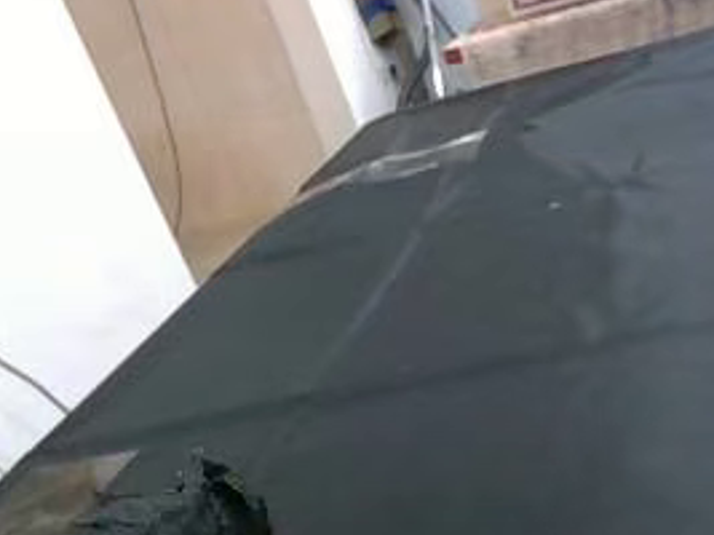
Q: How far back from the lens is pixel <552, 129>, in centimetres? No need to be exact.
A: 74 centimetres
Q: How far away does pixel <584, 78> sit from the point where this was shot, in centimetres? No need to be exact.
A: 85 centimetres
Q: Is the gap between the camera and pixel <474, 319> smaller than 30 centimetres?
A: no
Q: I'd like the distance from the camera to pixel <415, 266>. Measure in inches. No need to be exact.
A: 23 inches
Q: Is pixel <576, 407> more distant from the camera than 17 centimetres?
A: yes
